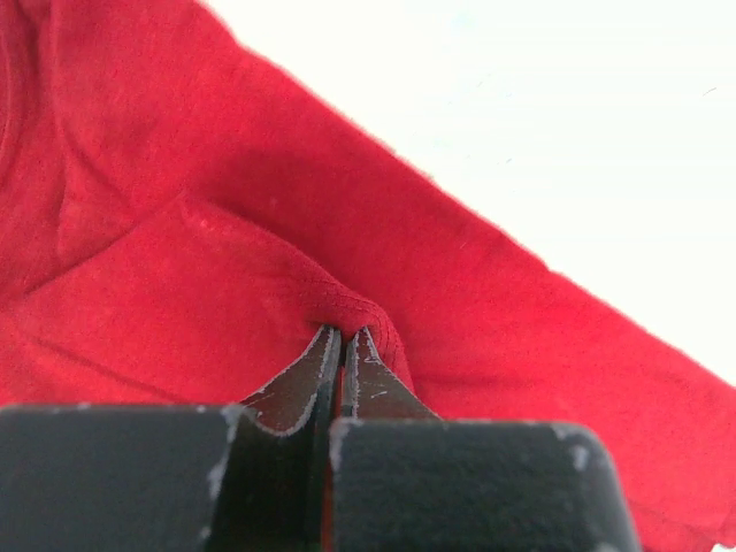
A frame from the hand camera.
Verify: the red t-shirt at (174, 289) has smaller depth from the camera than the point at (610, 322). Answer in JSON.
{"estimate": true}
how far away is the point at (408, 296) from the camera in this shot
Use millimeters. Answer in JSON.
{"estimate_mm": 254}
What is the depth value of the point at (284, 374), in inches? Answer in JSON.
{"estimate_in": 3.8}
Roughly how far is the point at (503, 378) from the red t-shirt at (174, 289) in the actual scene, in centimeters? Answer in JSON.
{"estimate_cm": 20.1}
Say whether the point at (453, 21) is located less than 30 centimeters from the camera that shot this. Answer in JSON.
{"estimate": true}
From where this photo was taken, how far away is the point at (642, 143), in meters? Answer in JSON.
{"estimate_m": 0.272}
